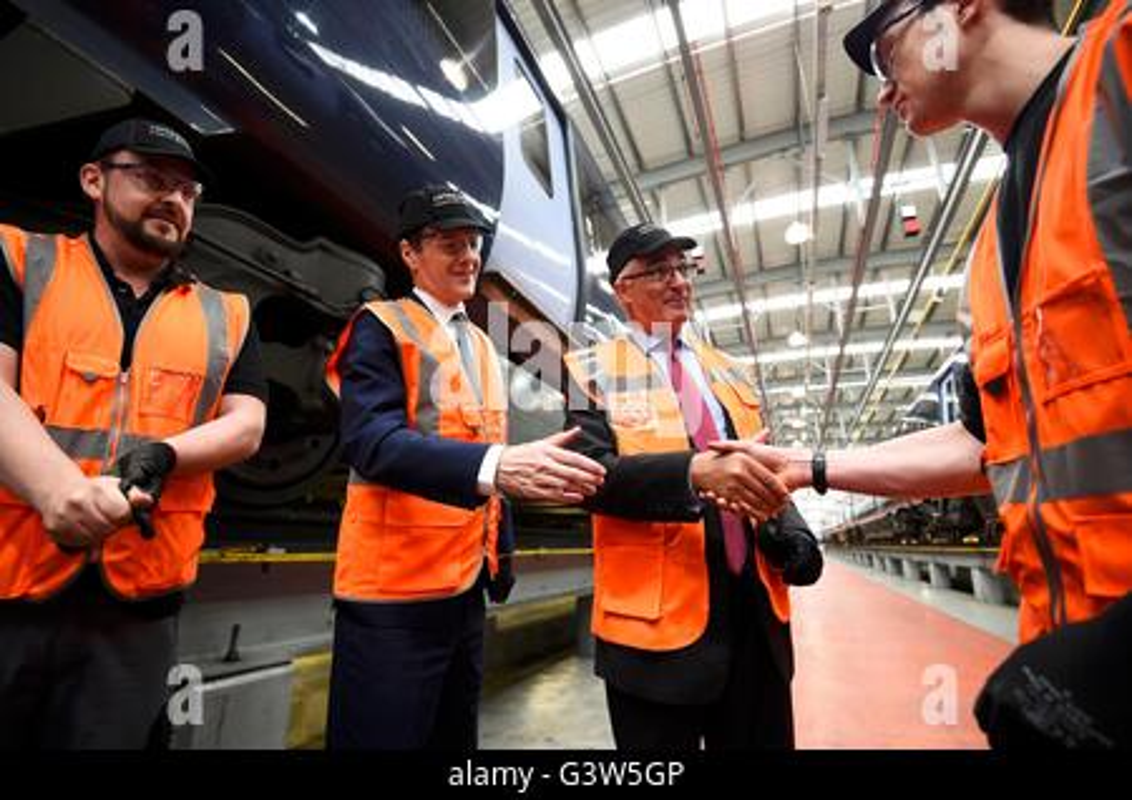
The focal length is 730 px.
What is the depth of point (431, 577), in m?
1.578
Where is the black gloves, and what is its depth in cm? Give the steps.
Pixel: (144, 476)
Endpoints: (142, 534), (149, 444)
Apparent span = sqrt((149 - 142)^2 + (534 - 444)^2) = 90 px
Real span ≈ 16.0 cm
Distance from the camera = focal length * real span / apparent span = 730 * 16.0 / 90 = 129.8 cm
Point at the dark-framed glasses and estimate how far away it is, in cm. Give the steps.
Pixel: (157, 179)
Endpoints: (101, 162), (202, 192)
Apparent span = sqrt((202 - 101)^2 + (192 - 162)^2) = 105 px
Real span ≈ 21.6 cm
Distance from the camera = focal length * real span / apparent span = 730 * 21.6 / 105 = 150.2 cm
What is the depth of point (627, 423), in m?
1.659
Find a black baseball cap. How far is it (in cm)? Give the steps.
Pixel: (147, 142)
Endpoints: (104, 134), (207, 169)
Apparent span = sqrt((207 - 104)^2 + (169 - 134)^2) = 109 px
Real span ≈ 21.8 cm
Distance from the camera = focal length * real span / apparent span = 730 * 21.8 / 109 = 146.0 cm
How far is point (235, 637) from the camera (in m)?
1.920
